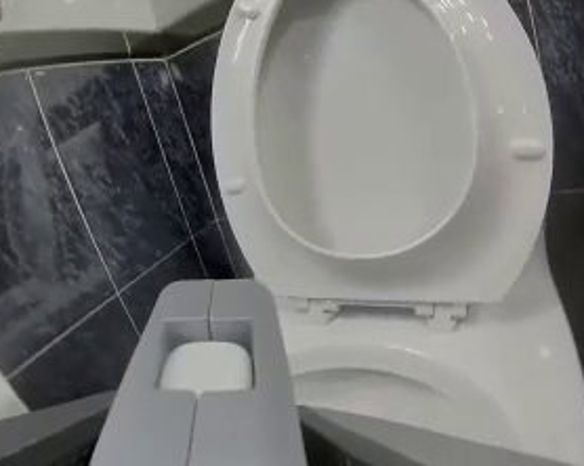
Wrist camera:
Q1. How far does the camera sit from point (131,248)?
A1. 52.4 cm

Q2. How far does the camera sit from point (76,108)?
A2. 42.2 cm

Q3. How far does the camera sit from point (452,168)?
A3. 29.7 cm

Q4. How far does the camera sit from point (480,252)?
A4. 28.0 cm

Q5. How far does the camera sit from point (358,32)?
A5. 31.8 cm

